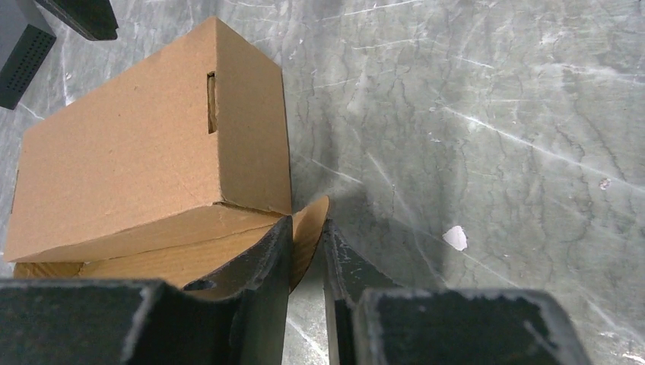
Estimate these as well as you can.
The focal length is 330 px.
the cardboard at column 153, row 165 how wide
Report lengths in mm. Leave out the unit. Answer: 112
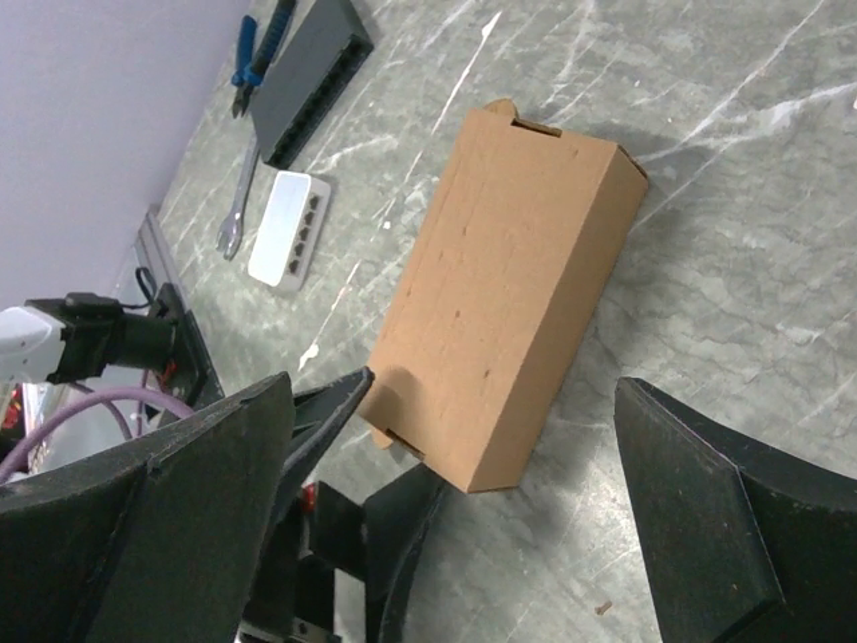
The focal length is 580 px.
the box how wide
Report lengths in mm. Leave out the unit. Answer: 108
